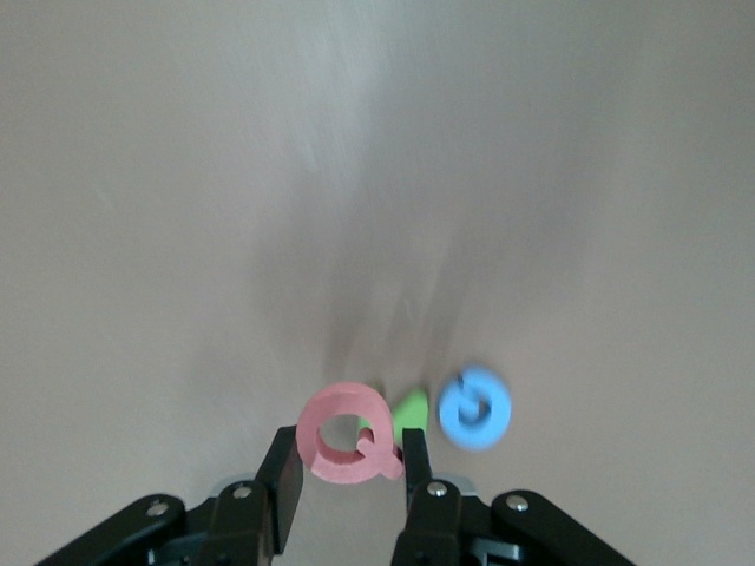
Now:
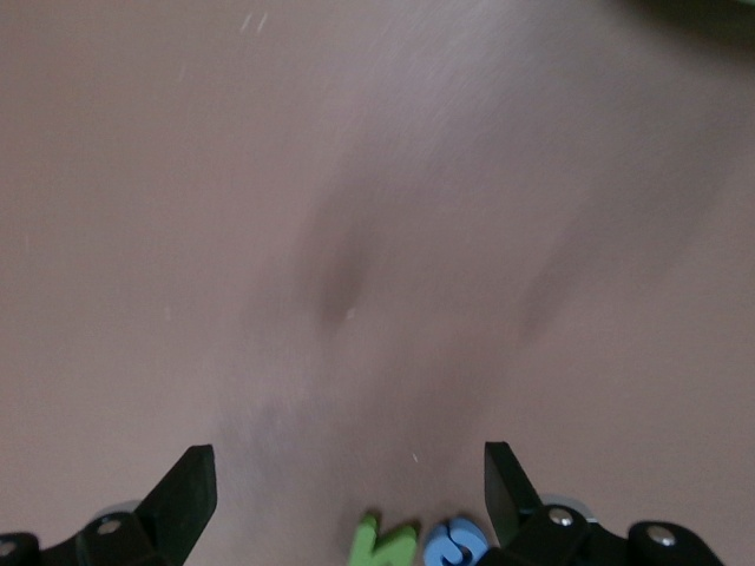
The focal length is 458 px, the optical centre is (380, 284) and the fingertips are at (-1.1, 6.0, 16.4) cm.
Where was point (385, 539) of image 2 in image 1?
[394, 411]
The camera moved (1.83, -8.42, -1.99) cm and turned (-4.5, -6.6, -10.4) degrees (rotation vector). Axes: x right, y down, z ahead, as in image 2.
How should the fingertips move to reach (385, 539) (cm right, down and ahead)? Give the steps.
Match in image 1: (394, 411)
Lens distortion: small
With the camera's turn undone = (394, 411) rotated by (4.5, 6.6, 10.4) degrees = (426, 379)
Disparity in y = 379 - 539 = -160 px
Pixels from centre = 379 - 284 = 95 px
Depth = (focal length * move down - pixels from centre * move ahead) / disparity = (458 * (-8.42) - 95 * (-1.99)) / (-160) = (-3856.36 - (-189.05)) / (-160) = -3667.31 / (-160) = 22.9 cm
Right of the camera: about 0.3 cm
Down from the camera: about 12.9 cm
Offset = (right, down, depth) - fingertips = (0.3, 12.9, 22.9) - (-1.1, 6.0, 16.4) = (1.4, 6.9, 6.5) cm
Between the fingers? no
